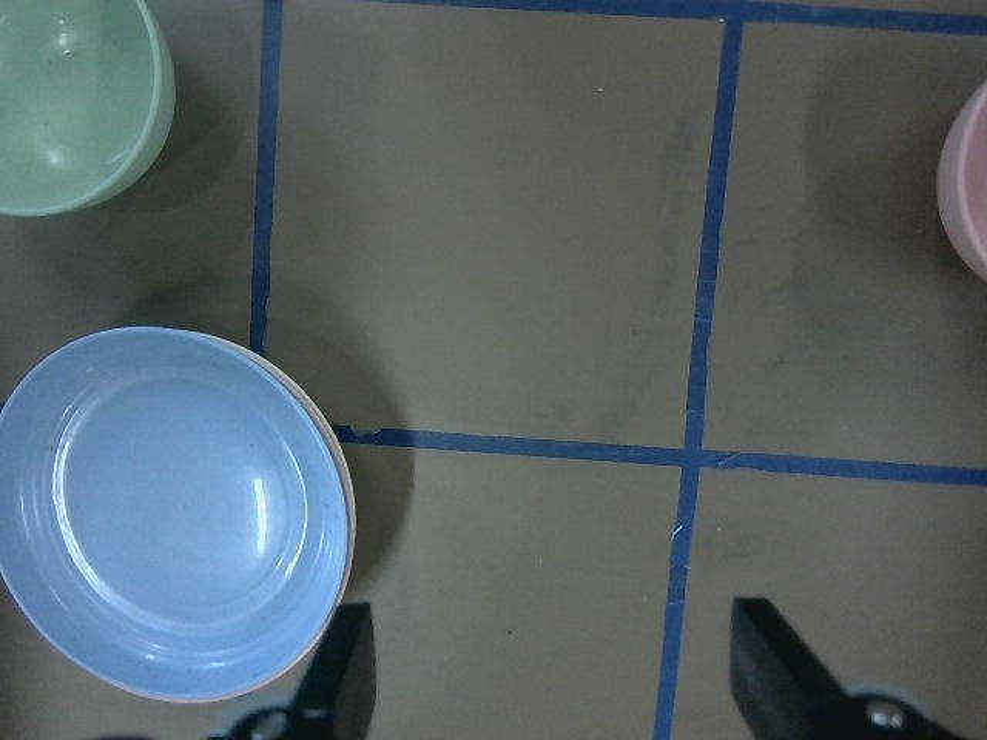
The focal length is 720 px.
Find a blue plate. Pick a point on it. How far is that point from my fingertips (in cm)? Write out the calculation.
Where the fingertips would meet: at (549, 628), depth ≈ 16.0 cm
Blue plate: at (176, 497), depth ≈ 40.2 cm
Forward = object depth − fingertip depth = 40.2 − 16.0 = 24.2 cm
Right of the fingertips ≈ -19.1 cm
Down from the fingertips ≈ 1.4 cm
Straight-line distance = √(forward² + right² + down²) = √(24.2² + (-19.1)² + 1.4²) = 30.9 cm
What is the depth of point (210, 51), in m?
0.38
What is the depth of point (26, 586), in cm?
38.9
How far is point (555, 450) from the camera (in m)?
0.40
